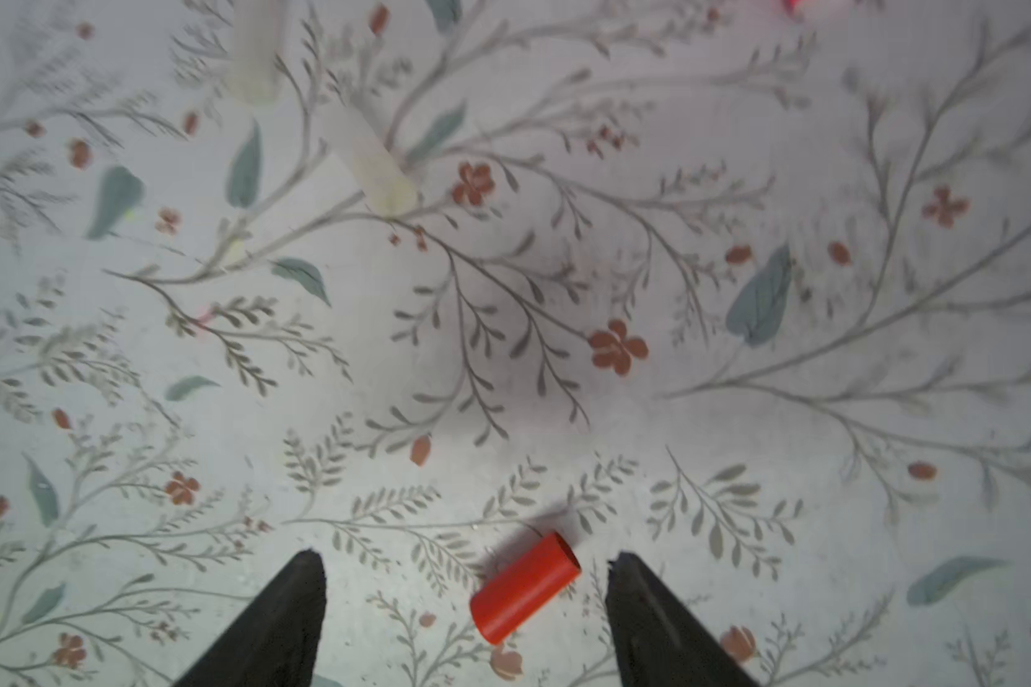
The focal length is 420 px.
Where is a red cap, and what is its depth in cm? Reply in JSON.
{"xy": [531, 580], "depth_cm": 14.5}
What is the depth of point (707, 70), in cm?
14.1
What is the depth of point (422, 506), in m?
0.16
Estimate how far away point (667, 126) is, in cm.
14.3
